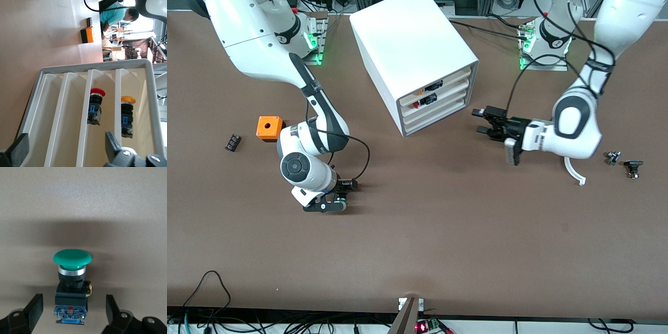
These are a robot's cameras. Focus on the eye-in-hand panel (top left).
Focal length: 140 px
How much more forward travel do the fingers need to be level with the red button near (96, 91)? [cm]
Roughly 14.7cm

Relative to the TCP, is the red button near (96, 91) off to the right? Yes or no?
Yes

